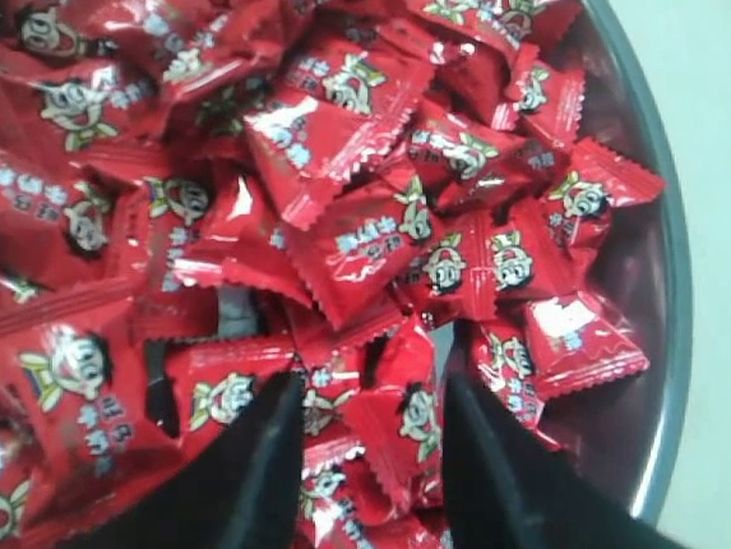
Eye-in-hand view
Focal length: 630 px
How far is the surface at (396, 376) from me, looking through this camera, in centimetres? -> I'd estimate 14.3 cm.
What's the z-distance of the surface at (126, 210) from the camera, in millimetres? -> Looks like 132 mm.
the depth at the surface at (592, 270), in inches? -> About 7.4 in.
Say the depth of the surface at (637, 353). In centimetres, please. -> That's 16.8 cm.
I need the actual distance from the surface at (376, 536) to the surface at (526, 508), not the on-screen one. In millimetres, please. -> About 79 mm apart.
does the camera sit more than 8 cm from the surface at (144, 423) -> Yes.
